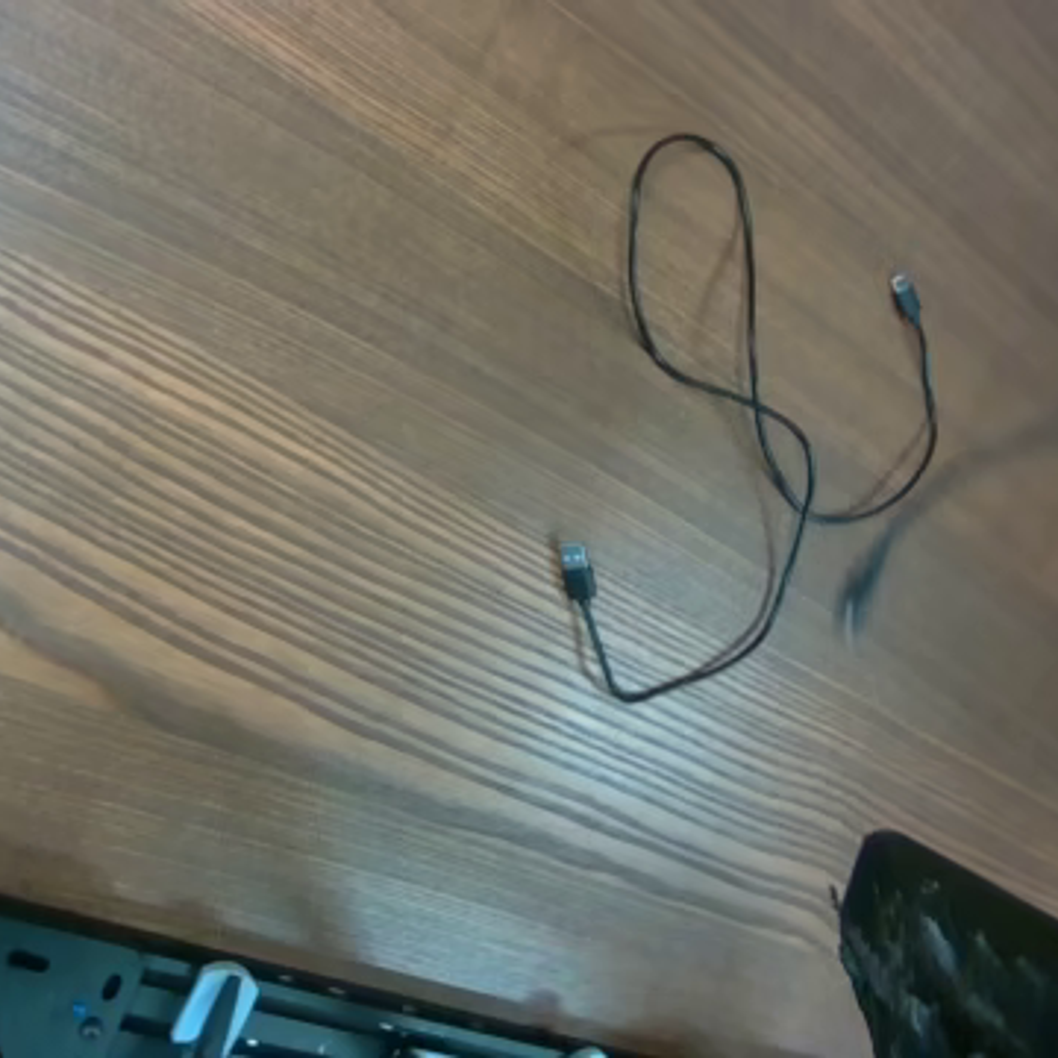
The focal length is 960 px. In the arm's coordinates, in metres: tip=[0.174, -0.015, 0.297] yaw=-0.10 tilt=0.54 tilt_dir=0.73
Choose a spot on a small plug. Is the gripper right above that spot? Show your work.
Small plug: at (574, 562)
Going straight down, the gripper lands at: (113, 562)
Error right in the image ~ 0.217 m
Error up in the image ~ -0.007 m
Image right, in the arm's axes = (cos(yaw), sin(yaw)) = (cos(-0.10), sin(-0.10)) = (0.995, -0.100)
Image up, in the arm's axes = (-sin(yaw), cos(yaw)) = (0.100, 0.995)
Move = error right * image right + error up * image up = 0.217 * (0.995, -0.100) + (-0.007) * (0.100, 0.995) = (0.215, -0.029) m
New position = tip + move = (0.174, -0.015) + (0.215, -0.029) = (0.389, -0.044) m
Distance to move = sqrt(0.215**2 + (-0.029)**2) = 0.217 m
Lined up (within 0.02 m)? 0.217 >= 0.02, so no
